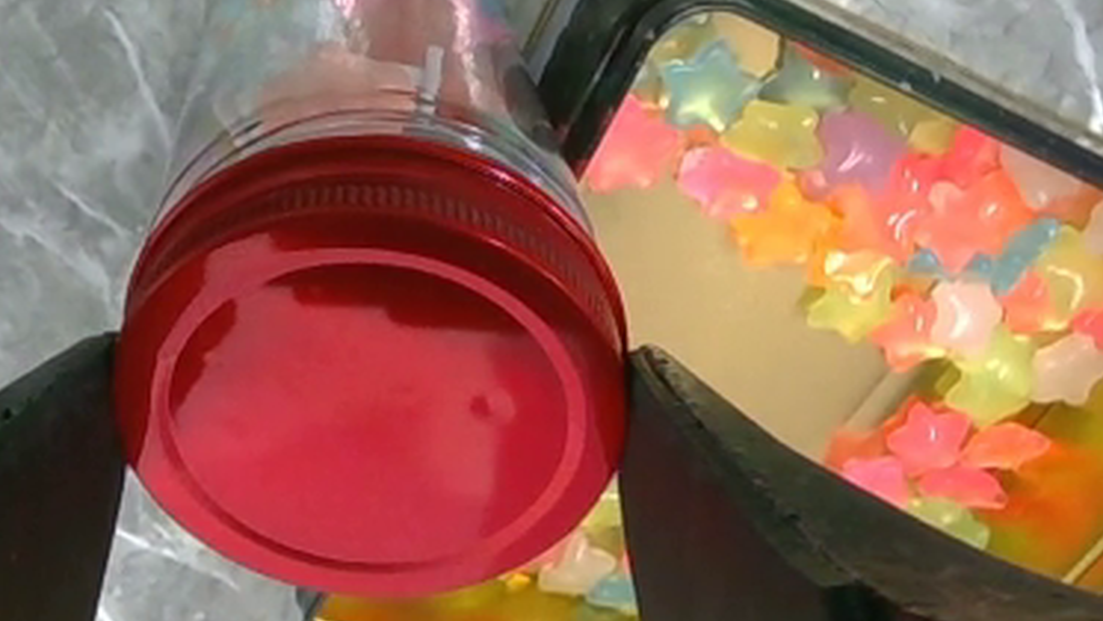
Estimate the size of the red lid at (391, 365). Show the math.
True size ≈ 5.9 cm
Edges: (119, 365), (622, 365)
Size in pixels = 622 - 119 = 503 px
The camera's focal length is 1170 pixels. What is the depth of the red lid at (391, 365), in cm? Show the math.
Depth = focal length * true size / size in pixels = 1170 * 5.9 / 503 = 13.7 cm
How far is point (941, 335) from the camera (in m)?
0.28
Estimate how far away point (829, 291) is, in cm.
27.5
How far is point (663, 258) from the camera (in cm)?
27.2
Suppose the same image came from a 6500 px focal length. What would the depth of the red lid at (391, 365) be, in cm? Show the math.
Depth = focal length * true size / size in pixels = 6500 * 5.9 / 503 = 76.2 cm
